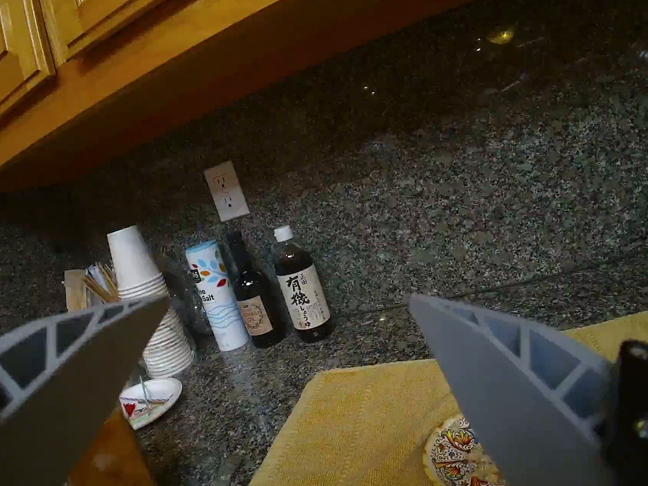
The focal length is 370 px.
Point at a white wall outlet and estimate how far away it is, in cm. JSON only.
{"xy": [221, 178], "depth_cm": 73.6}
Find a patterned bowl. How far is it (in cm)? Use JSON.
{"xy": [459, 468], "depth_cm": 27.5}
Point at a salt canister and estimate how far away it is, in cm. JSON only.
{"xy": [204, 260], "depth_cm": 70.3}
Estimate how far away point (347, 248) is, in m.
0.672
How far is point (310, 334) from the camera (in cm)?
62.8
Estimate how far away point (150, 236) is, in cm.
82.7
